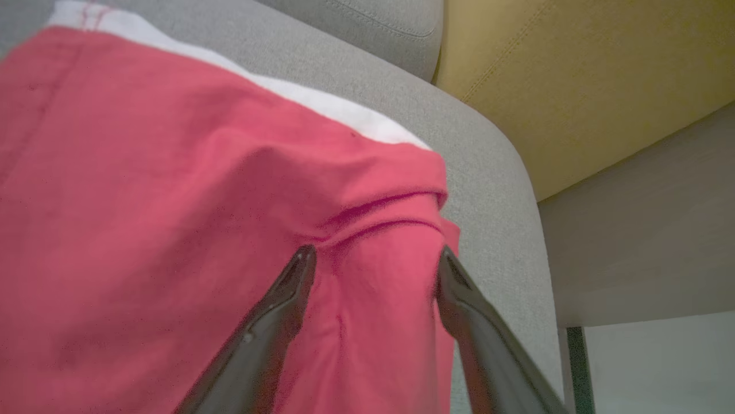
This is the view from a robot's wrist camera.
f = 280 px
Can you tell how far point (581, 140) is from the camera? Answer: ~38.8 centimeters
Between point (594, 143) and point (581, 140), what's the distance? Answer: ~2.0 centimeters
For this image, is point (584, 249) less than 92 centimeters away from the camera? (Y/N) Answer: Y
